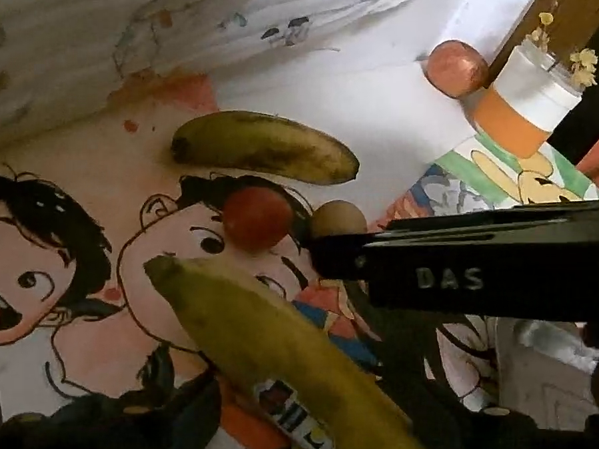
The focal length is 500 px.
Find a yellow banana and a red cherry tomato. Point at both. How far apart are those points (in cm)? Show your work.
Yellow banana: pixel (228, 140), depth ≈ 23.6 cm
Red cherry tomato: pixel (257, 215), depth ≈ 21.2 cm
Gap across the image ≈ 4.5 cm
Depth gap = 23.6 − 21.2 = 2.4 cm
Distance = √(gap across the image² + depth gap²) = √(4.5² + 2.4²) = 5.1 cm
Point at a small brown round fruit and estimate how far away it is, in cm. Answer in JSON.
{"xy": [457, 70], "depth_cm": 47.1}
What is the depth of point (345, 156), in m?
0.267
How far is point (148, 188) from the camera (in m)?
0.218
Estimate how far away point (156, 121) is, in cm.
23.7
